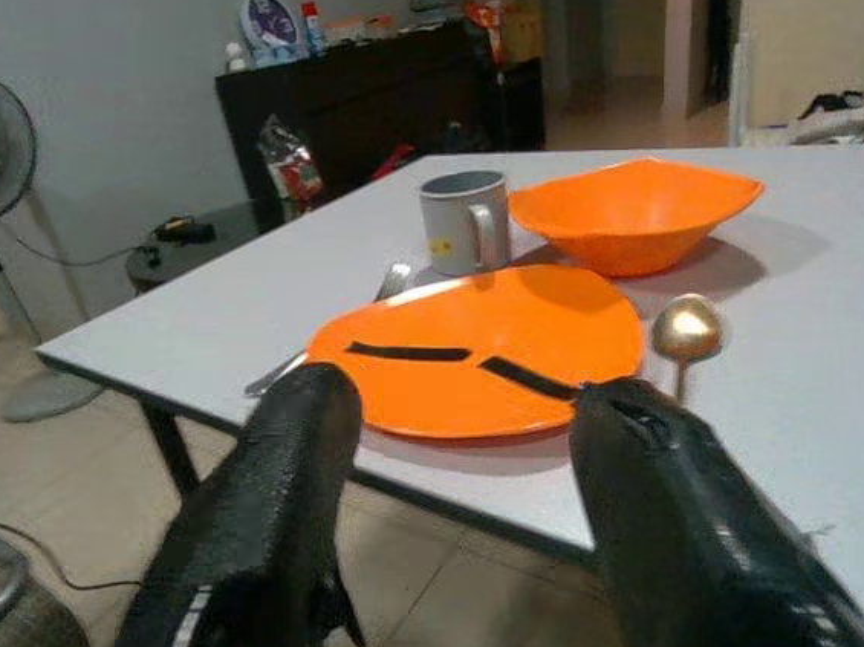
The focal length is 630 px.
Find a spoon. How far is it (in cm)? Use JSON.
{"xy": [688, 323], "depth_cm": 38.2}
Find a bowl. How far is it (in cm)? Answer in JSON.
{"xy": [633, 216], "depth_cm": 56.9}
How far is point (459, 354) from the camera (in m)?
0.434
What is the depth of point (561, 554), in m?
0.286
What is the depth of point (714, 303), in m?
0.442
